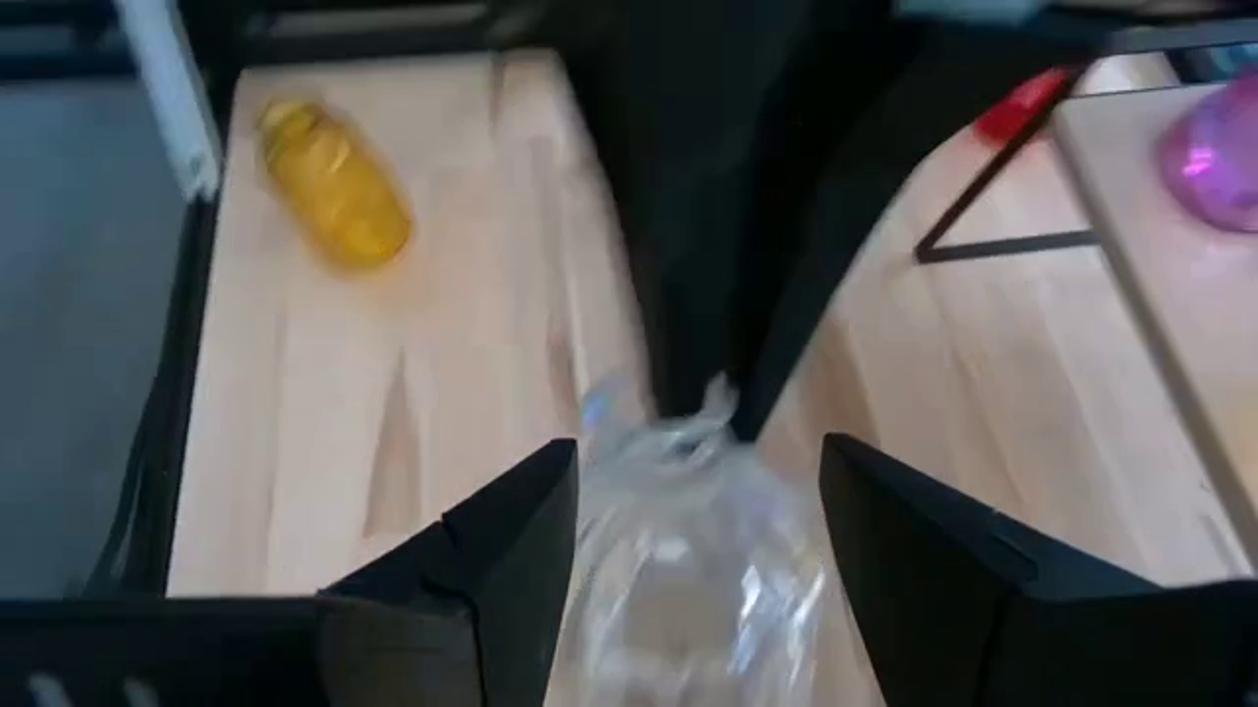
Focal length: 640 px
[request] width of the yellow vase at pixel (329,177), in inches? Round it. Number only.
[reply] 2
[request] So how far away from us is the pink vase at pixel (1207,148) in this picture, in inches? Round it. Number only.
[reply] 10
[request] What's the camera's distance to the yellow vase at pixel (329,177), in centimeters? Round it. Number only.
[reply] 35
